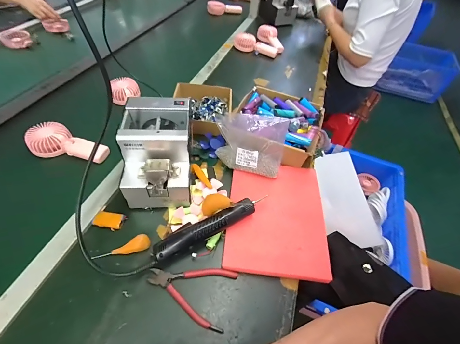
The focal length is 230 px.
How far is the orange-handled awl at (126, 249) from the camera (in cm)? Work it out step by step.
Opposite edges: (95, 259), (145, 234)
Actual size parallel to the image plane ≈ 10.1 cm
Size in pixels = √((145 - 95)² + (259 - 234)²) = 56 px
Depth = focal length · actual size / size in pixels = 230 · 10.1 / 56 = 41.5 cm
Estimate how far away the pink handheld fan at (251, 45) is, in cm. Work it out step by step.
Opposite edges: (233, 40), (277, 50)
Actual size parallel to the image plane ≈ 18.6 cm
Size in pixels = √((277 - 233)² + (50 - 40)²) = 45 px
Depth = focal length · actual size / size in pixels = 230 · 18.6 / 45 = 95.1 cm
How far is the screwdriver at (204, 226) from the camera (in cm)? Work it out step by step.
Opposite edges: (152, 253), (266, 196)
Actual size parallel to the image plane ≈ 24.1 cm
Size in pixels = √((266 - 152)² + (253 - 196)²) = 127 px
Depth = focal length · actual size / size in pixels = 230 · 24.1 / 127 = 43.6 cm
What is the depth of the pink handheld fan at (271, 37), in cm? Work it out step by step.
Opposite edges: (257, 30), (283, 47)
Actual size parallel to the image plane ≈ 13.5 cm
Size in pixels = √((283 - 257)² + (47 - 30)²) = 31 px
Depth = focal length · actual size / size in pixels = 230 · 13.5 / 31 = 100.2 cm
